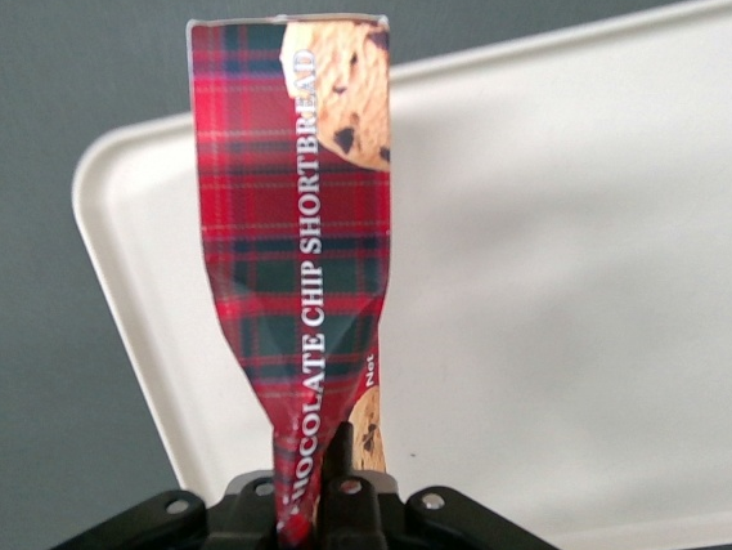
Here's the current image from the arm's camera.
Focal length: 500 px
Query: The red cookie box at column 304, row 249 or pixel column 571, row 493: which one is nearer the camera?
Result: It's the red cookie box at column 304, row 249.
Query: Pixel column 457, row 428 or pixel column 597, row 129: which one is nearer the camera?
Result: It's pixel column 597, row 129.
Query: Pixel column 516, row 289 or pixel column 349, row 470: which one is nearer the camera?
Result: It's pixel column 349, row 470.
